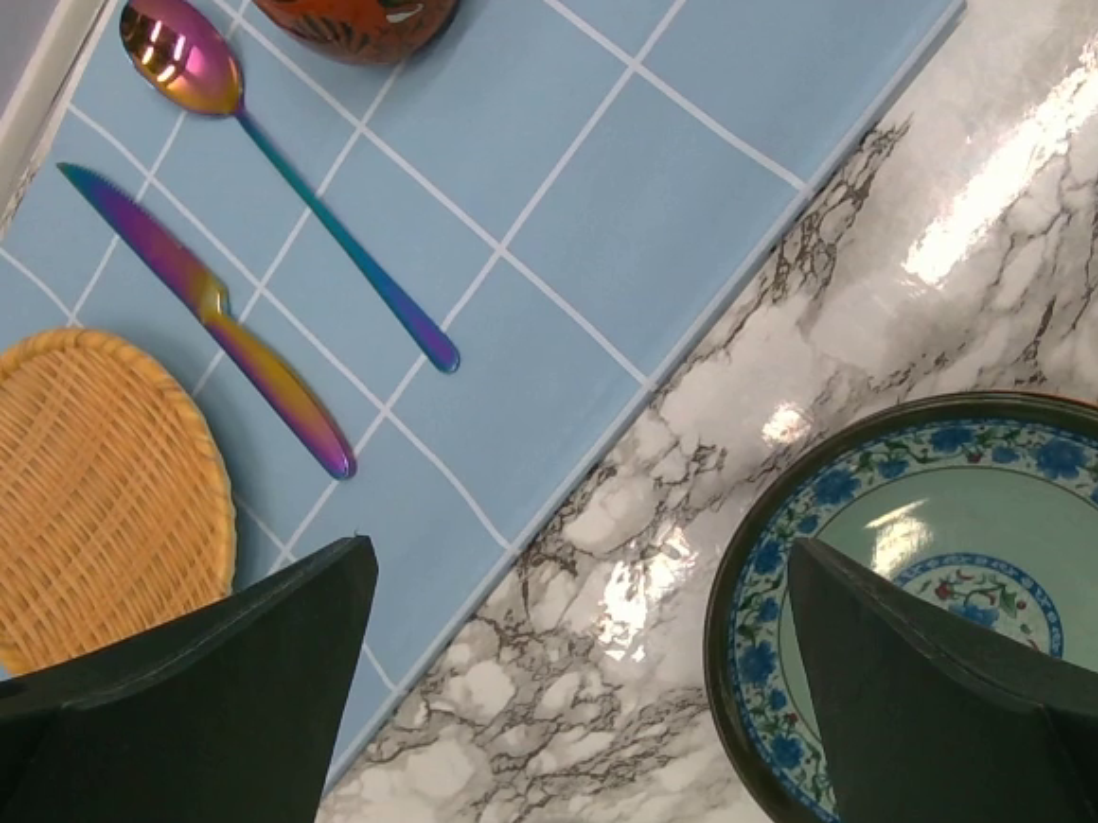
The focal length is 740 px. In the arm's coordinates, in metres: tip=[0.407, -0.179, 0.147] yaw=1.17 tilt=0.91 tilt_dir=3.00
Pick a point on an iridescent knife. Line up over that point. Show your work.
Iridescent knife: at (195, 284)
Where the gripper would land: (704, 510)
Error right in the image ≈ -0.226 m
Error up in the image ≈ 0.097 m
Image right, in the arm's axes = (cos(yaw), sin(yaw)) = (cos(1.17), sin(1.17)) = (0.390, 0.921)
Image up, in the arm's axes = (-sin(yaw), cos(yaw)) = (-0.921, 0.390)
Move = error right * image right + error up * image up = -0.226 * (0.390, 0.921) + 0.097 * (-0.921, 0.390) = (-0.177, -0.170) m
New position = tip + move = (0.407, -0.179) + (-0.177, -0.170) = (0.230, -0.349) m
Length of the move = sqrt((-0.177)^2 + (-0.170)^2) = 0.245 m
Lined up to begin with (within 0.02 m)? 0.245 >= 0.02, so no
